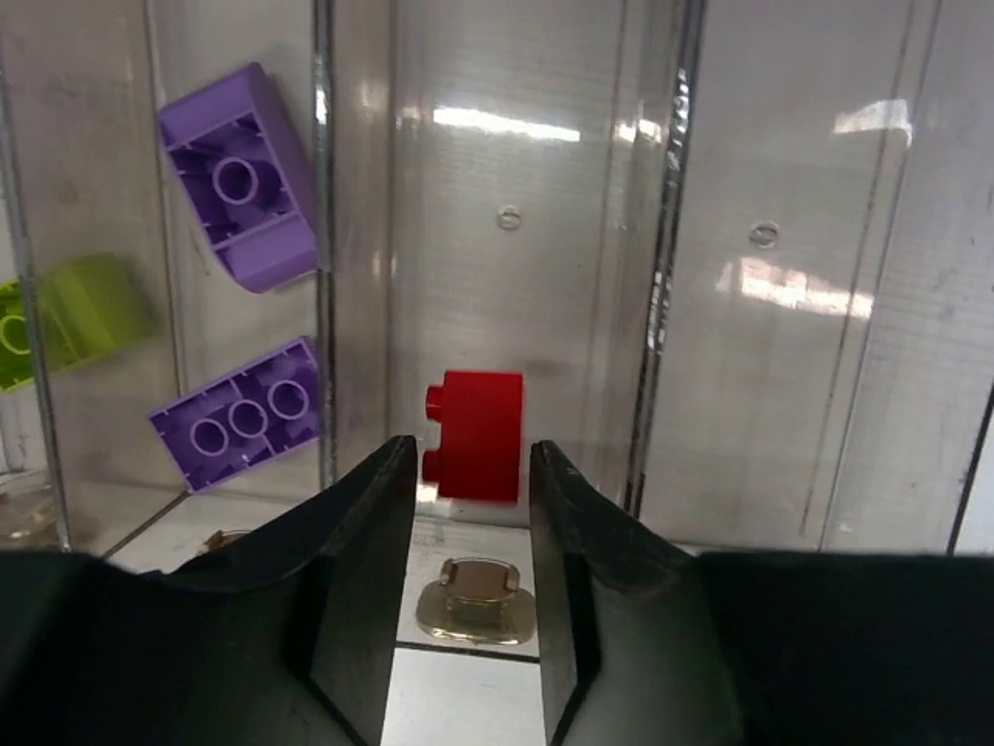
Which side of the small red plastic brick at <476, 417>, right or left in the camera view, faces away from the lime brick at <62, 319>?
right
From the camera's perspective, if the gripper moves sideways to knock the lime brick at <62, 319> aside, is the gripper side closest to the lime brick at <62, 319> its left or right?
left
